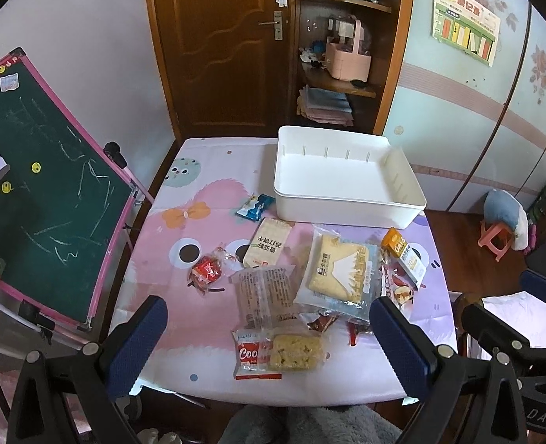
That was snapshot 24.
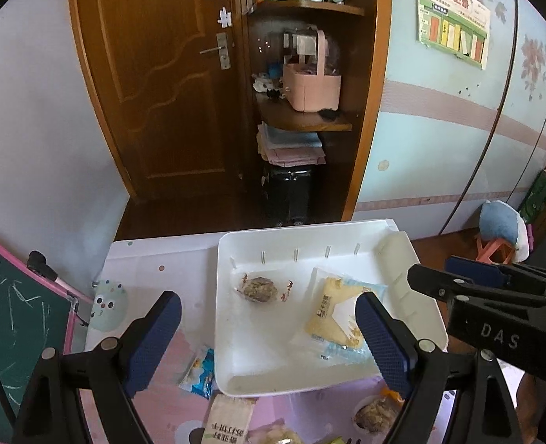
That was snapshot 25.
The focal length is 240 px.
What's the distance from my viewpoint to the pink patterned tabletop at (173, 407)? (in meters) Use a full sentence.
From where the picture was taken, the pink patterned tabletop at (173, 407) is about 0.257 m away.
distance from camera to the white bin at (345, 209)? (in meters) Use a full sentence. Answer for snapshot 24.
Looking through the camera, the white bin at (345, 209) is about 0.436 m away.
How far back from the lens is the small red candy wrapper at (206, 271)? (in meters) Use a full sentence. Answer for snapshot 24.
From the look of it, the small red candy wrapper at (206, 271) is 0.387 m from the camera.
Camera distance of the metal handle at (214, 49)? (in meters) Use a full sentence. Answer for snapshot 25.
The depth of the metal handle at (214, 49) is 0.891 m.
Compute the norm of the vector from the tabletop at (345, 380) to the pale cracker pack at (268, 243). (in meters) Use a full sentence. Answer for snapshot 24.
The pale cracker pack at (268, 243) lies at a distance from the tabletop at (345, 380) of about 0.274 m.
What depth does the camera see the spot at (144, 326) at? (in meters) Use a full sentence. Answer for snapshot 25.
The photo places the spot at (144, 326) at a depth of 0.077 m.
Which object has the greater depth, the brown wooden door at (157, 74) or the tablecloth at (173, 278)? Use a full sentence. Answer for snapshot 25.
Of the pair the brown wooden door at (157, 74) and the tablecloth at (173, 278), the one farther out is the brown wooden door.
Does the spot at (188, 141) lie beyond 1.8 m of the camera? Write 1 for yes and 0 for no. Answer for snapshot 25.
0
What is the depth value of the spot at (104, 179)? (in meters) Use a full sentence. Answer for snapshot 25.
The z-distance from the camera to the spot at (104, 179) is 1.156 m.
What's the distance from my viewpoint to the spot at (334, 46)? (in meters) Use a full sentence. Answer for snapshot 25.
From the lens, the spot at (334, 46) is about 0.651 m away.
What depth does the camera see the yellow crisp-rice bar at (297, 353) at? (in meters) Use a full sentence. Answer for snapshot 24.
Relative to the camera, the yellow crisp-rice bar at (297, 353) sits at a depth of 0.304 m.
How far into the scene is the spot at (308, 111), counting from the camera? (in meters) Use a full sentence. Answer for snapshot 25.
The spot at (308, 111) lies at roughly 0.810 m from the camera.
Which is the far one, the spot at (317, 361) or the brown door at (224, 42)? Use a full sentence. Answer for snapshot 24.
Of the spot at (317, 361) and the brown door at (224, 42), the one farther from the camera is the brown door at (224, 42).
